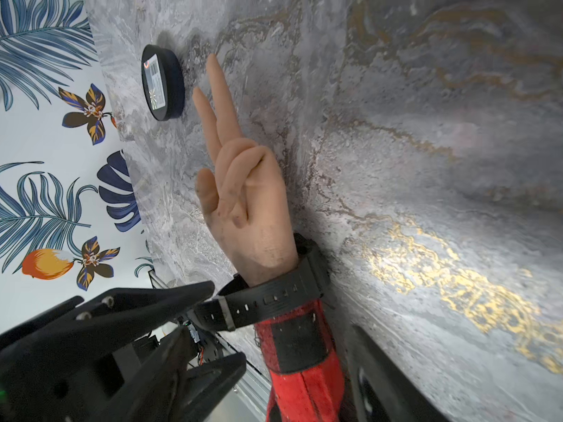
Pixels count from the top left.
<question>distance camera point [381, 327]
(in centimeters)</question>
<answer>Approximately 17.3 cm</answer>
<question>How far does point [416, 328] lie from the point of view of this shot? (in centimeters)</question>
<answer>Approximately 15.5 cm</answer>
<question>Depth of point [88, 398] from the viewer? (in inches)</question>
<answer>Approximately 4.6 in</answer>
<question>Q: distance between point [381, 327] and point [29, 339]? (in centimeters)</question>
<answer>Approximately 20.2 cm</answer>
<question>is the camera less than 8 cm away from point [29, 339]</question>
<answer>No</answer>
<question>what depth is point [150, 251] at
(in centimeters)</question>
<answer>Approximately 61.6 cm</answer>
